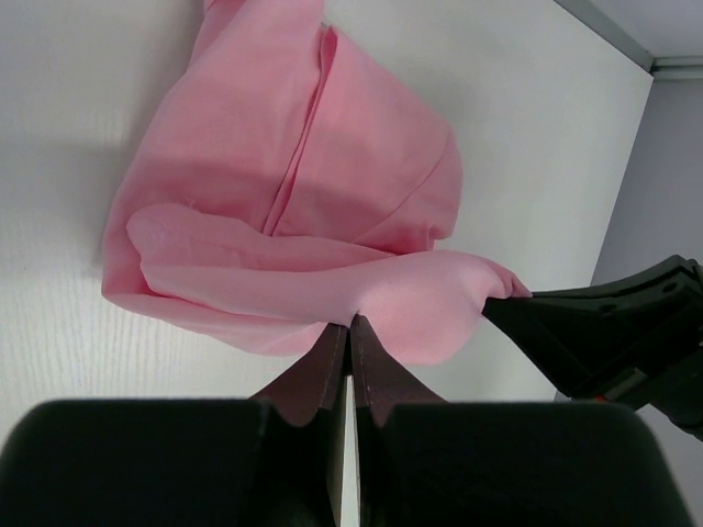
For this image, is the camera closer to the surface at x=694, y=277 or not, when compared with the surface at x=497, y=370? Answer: Yes.
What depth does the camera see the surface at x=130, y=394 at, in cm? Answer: 26
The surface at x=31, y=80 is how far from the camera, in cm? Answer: 19
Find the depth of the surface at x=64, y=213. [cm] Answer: 21
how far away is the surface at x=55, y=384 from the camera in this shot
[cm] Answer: 24
